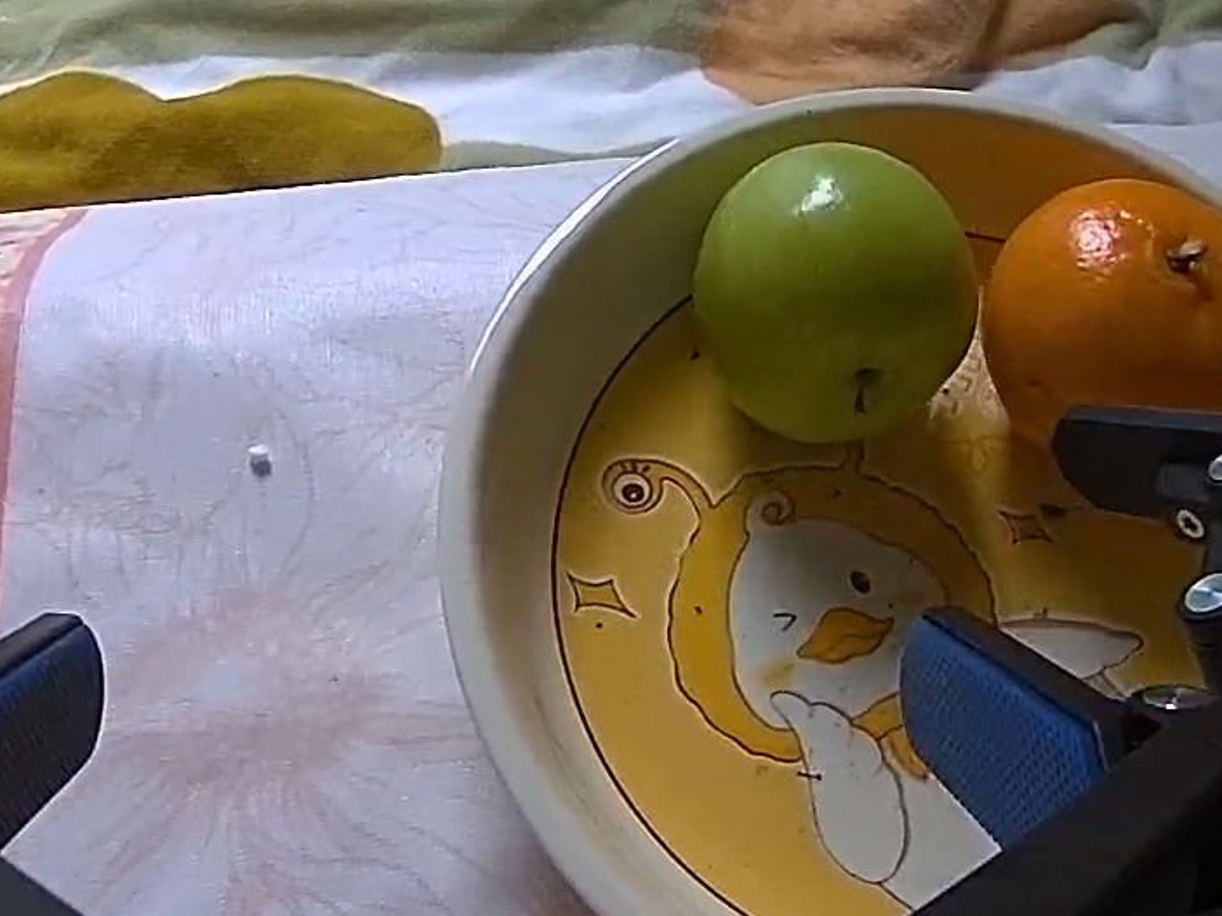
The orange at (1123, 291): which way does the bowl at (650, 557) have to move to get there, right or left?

right

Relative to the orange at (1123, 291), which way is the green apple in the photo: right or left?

left

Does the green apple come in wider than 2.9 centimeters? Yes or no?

yes

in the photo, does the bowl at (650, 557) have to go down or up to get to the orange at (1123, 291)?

up

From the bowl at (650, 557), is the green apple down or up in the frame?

up

